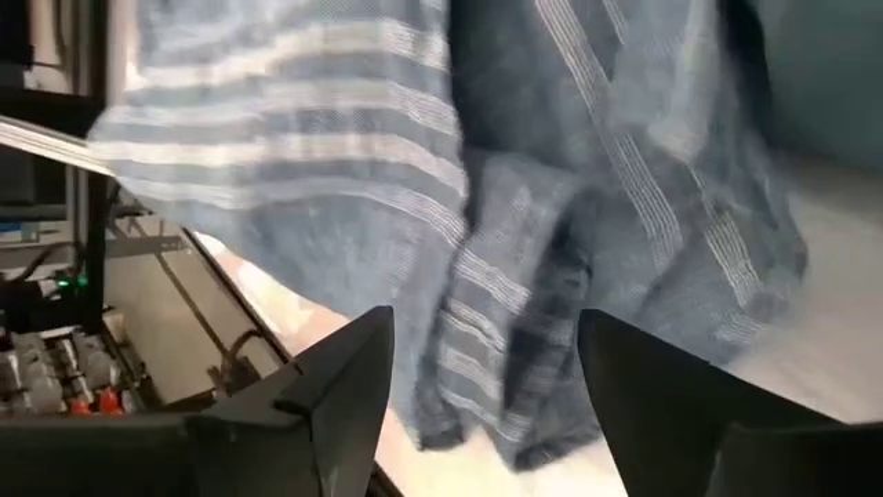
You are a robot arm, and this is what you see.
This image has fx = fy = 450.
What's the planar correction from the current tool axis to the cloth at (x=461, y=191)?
0.6 centimetres to the left and 2.9 centimetres up.
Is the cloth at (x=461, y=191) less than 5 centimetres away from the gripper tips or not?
Yes.
